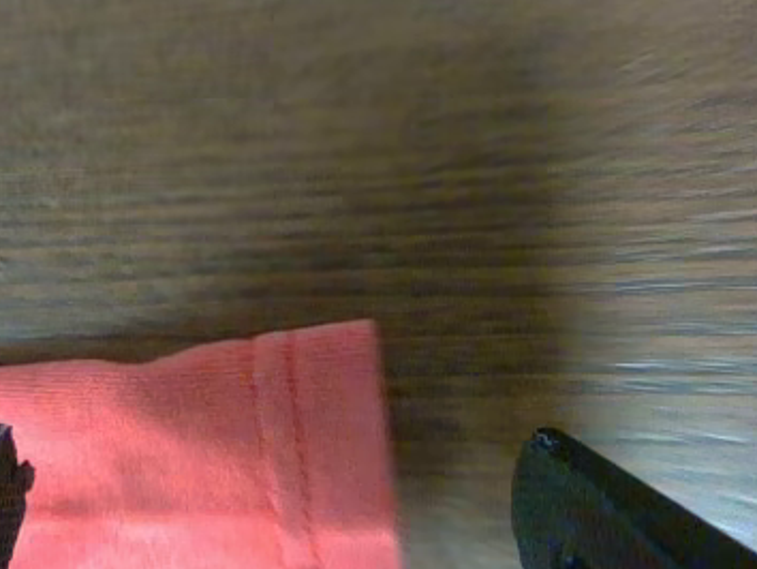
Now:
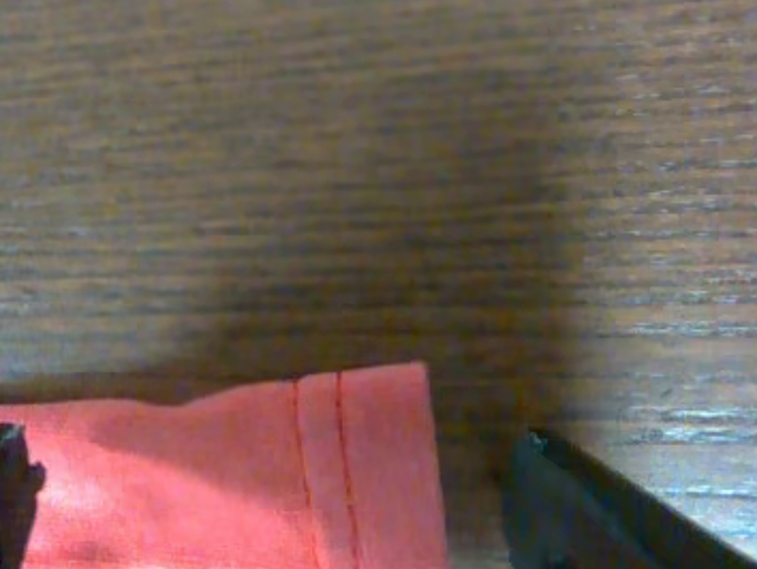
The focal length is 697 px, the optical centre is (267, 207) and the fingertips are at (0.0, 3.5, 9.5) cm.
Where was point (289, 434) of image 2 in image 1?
[244, 388]
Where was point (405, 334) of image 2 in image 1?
[359, 294]
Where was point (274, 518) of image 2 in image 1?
[231, 467]
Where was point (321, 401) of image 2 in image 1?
[274, 356]
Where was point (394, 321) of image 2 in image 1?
[349, 283]
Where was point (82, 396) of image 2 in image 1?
[53, 357]
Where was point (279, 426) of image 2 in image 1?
[235, 381]
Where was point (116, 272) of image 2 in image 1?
[86, 241]
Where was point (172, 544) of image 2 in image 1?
[137, 494]
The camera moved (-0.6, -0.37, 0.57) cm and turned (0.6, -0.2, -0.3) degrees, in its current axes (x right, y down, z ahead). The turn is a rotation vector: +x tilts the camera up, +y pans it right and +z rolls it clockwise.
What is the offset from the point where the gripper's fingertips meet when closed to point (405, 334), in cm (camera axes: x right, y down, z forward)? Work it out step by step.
Match in image 1: (359, 294)
Lens distortion: small
With the camera's turn undone = (359, 294) rotated by (-0.6, 0.2, 0.3) degrees = (361, 302)
Parallax in x = 361 - 405 = -44 px
Pixels from centre = 361 - 267 = 94 px
Depth = (focal length × move right - pixels from centre × move ahead) / parallax = (697 × (-0.6) - 94 × 0.57) / (-44) = (-418.2 - 53.58) / (-44) = -471.78 / (-44) = 10.7 cm
Right of the camera = (x - centre x) × depth / focal length = (405 - 267) × 10.7 / 697 = 2.1 cm
Down from the camera = (y - centre y) × depth / focal length = (334 - 207) × 10.7 / 697 = 1.9 cm
Offset = (right, down, depth) - fingertips = (2.1, 1.9, 10.7) - (0.0, 3.5, 9.5) = (2.1, -1.6, 1.2) cm
Would closing now pinch that exact spot? no
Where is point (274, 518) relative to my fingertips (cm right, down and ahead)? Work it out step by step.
Match in image 1: (231, 467)
Lens distortion: small
With the camera's turn undone = (231, 467) rotated by (-0.6, 0.2, 0.3) degrees = (232, 475)
Parallax in y = 475 - 518 = -43 px
Pixels from centre = 475 - 207 = 268 px
Depth = (focal length × move down - pixels from centre × move ahead) / parallax = (697 × (-0.37) - 268 × 0.57) / (-43) = (-257.89 - 152.76) / (-43) = -410.65 / (-43) = 9.5 cm
Right of the camera = (x - centre x) × depth / focal length = (274 - 267) × 9.5 / 697 = 0.1 cm
Down from the camera = (y - centre y) × depth / focal length = (518 - 207) × 9.5 / 697 = 4.2 cm
Offset = (right, down, depth) - fingertips = (0.1, 4.2, 9.5) - (0.0, 3.5, 9.5) = (0.1, 0.7, 0.0) cm
Would closing now pinch that exact spot? yes
